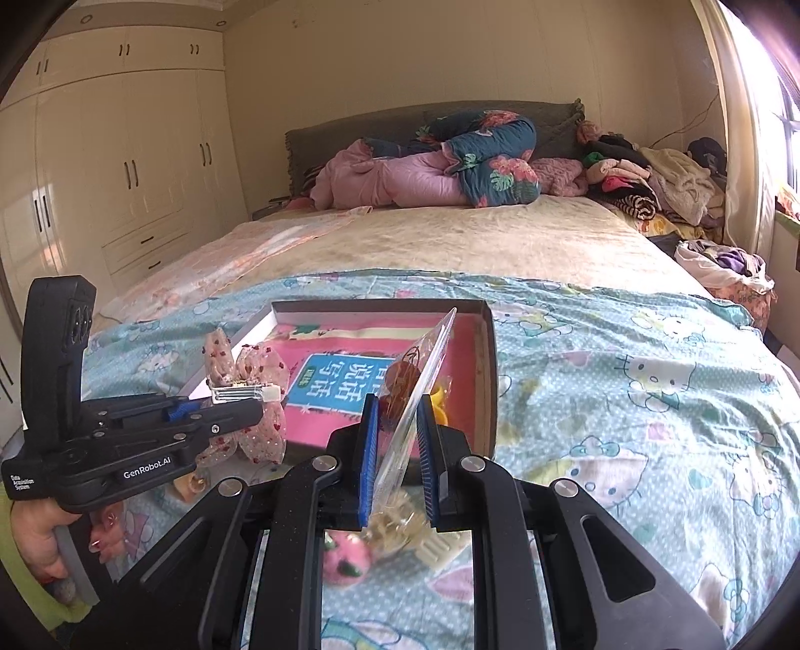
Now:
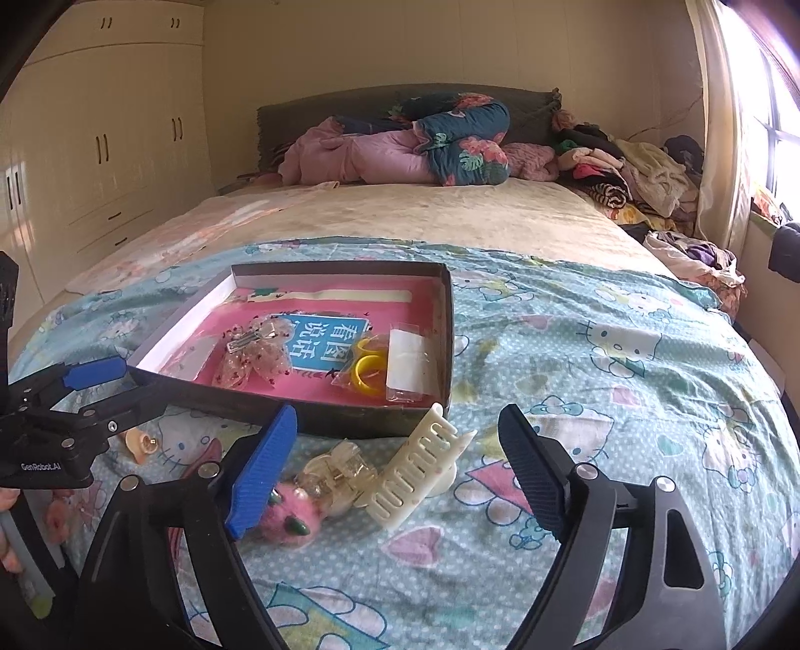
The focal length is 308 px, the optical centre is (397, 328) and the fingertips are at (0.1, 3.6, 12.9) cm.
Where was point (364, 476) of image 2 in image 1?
[415, 523]
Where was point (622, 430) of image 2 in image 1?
[655, 467]
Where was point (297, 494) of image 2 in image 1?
[349, 539]
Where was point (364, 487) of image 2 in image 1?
[414, 533]
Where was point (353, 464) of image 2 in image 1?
[405, 511]
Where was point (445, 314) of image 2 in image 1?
[488, 353]
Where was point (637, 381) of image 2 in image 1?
[672, 414]
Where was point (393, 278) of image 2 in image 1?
[435, 316]
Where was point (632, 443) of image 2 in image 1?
[664, 480]
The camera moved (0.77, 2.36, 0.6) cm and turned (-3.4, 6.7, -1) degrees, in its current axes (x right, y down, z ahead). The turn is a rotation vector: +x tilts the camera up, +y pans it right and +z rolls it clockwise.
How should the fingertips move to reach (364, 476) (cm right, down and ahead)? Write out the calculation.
In image 1: (415, 523)
Lens distortion: too large to triangulate
Estimated depth: about 15.5 cm
Right of the camera: about -1.8 cm
Down from the camera: about 8.2 cm
From the fingertips = (right, down, depth) - fingertips = (-1.8, 8.2, 15.5) - (0.1, 3.6, 12.9) = (-1.9, 4.6, 2.6) cm
Between the fingers? no
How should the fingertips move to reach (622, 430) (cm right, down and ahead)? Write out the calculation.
In image 1: (655, 467)
Lens distortion: too large to triangulate
Estimated depth: about 17.6 cm
Right of the camera: about 16.9 cm
Down from the camera: about 7.7 cm
From the fingertips = (right, down, depth) - fingertips = (16.9, 7.7, 17.6) - (0.1, 3.6, 12.9) = (16.8, 4.1, 4.7) cm
Between the fingers? no
